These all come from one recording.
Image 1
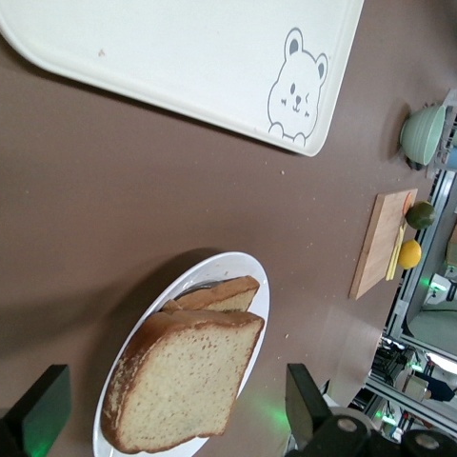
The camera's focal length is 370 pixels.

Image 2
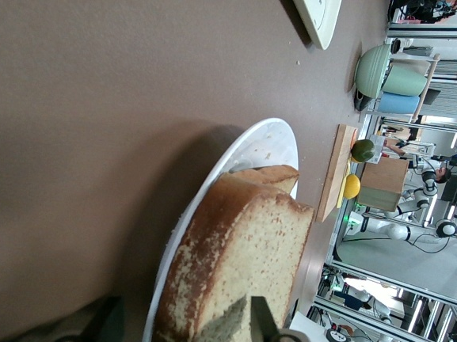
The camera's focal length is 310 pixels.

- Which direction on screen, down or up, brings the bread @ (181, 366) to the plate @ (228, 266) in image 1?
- up
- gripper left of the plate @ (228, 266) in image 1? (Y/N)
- Y
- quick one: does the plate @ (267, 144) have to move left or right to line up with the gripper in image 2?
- left
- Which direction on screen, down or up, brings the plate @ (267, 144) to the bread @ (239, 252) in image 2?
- down
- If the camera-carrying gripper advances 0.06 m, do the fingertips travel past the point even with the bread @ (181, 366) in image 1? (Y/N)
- N
